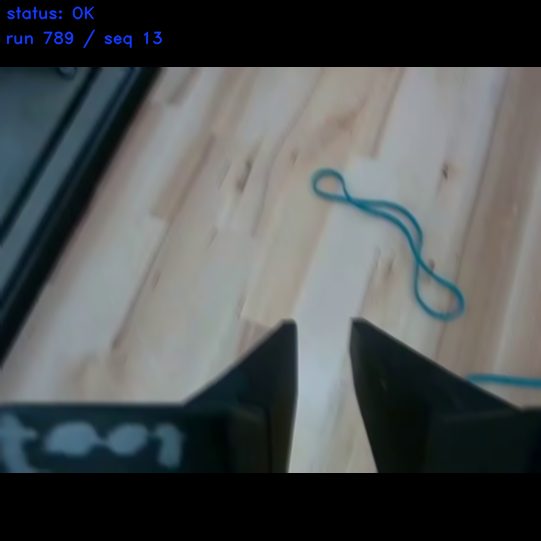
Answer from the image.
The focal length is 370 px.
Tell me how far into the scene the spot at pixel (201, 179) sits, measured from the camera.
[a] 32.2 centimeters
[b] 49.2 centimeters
a
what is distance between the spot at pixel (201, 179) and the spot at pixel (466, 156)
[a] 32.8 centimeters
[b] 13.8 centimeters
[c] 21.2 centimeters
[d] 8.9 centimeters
c
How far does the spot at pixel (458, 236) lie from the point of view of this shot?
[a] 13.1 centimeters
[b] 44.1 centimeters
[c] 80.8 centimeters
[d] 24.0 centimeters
d
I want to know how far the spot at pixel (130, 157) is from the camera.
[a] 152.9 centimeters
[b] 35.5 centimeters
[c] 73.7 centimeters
b
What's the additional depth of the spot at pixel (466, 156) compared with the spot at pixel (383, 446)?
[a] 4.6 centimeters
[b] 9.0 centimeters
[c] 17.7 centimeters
c
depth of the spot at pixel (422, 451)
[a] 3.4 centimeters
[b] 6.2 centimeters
b
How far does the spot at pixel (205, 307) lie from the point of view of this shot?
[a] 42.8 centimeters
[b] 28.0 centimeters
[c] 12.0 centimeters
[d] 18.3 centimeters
b
